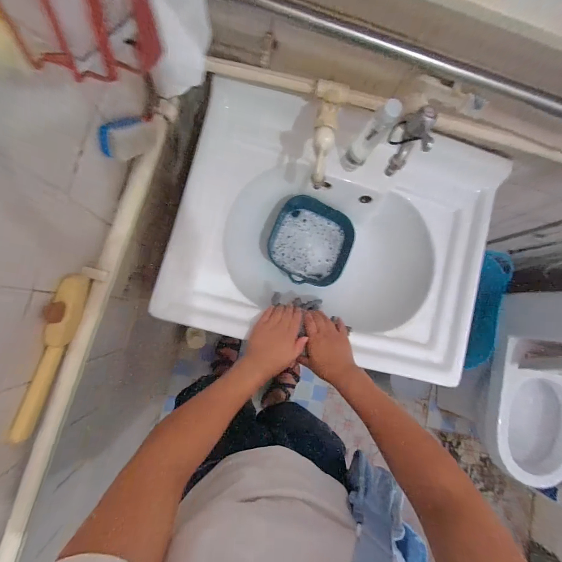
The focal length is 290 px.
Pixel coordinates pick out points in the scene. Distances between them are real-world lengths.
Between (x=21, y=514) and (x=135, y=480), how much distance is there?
0.671 ft

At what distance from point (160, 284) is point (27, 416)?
241 millimetres

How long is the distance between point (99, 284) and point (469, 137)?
70.2cm

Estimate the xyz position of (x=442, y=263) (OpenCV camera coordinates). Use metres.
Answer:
(0.343, -0.036, 0.619)

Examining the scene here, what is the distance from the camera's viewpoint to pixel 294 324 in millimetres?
529

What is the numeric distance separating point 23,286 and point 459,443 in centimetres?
173.2

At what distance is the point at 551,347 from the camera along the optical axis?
40.44 inches

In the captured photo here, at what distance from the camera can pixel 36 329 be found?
0.329 meters

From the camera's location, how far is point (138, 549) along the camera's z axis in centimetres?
24.0

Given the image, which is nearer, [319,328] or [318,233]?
[319,328]

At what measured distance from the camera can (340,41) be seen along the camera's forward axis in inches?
18.48

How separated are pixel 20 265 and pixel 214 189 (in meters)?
0.333

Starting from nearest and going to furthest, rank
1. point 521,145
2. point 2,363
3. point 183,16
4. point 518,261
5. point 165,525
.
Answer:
point 165,525
point 2,363
point 183,16
point 521,145
point 518,261

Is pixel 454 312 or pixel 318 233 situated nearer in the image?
pixel 454 312

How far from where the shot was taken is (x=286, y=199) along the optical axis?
2.191 ft

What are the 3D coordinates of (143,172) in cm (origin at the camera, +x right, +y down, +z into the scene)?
(-20.0, -15.9, 42.7)

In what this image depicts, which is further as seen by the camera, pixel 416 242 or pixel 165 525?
pixel 416 242

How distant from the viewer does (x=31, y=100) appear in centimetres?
26.2

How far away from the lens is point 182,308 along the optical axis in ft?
1.704

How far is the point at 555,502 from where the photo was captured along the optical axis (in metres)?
1.309

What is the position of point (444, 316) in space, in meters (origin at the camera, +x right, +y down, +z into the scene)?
(0.334, 0.074, 0.596)

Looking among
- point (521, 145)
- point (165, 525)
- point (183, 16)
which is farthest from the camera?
point (521, 145)

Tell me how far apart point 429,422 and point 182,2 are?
1.696 m
